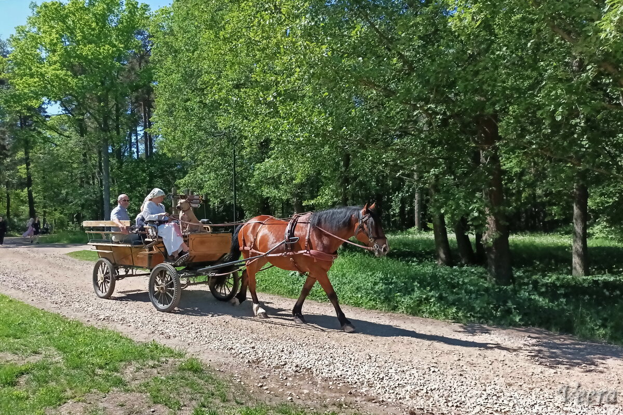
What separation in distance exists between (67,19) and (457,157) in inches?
1001

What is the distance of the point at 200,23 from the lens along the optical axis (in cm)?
2042

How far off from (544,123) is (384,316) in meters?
4.59

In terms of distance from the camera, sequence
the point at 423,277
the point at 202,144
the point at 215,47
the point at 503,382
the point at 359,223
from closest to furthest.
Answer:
the point at 503,382
the point at 359,223
the point at 423,277
the point at 215,47
the point at 202,144

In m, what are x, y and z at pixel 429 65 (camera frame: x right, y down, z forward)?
(2.17, -2.61, 8.41)

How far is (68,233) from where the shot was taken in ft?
96.3

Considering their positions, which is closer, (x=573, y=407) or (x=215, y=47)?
(x=573, y=407)

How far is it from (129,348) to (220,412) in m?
2.21

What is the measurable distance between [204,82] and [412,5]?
40.0 ft

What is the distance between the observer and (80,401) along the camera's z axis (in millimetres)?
4250

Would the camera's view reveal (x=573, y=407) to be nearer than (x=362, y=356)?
Yes

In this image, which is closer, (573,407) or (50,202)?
(573,407)

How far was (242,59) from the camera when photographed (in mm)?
15406

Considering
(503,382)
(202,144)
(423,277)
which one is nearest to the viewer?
(503,382)

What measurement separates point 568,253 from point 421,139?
36.6 ft

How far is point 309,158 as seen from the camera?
42.4 feet

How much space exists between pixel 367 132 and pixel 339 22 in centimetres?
252

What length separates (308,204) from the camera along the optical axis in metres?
17.5

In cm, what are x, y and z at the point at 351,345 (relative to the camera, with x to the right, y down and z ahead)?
(55, 191, 635)

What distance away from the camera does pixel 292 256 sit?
7.54 meters

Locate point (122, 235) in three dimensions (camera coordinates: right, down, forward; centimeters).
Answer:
(-392, 59, 951)

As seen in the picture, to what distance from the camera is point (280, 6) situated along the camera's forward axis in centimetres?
1226

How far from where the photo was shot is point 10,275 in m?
12.5
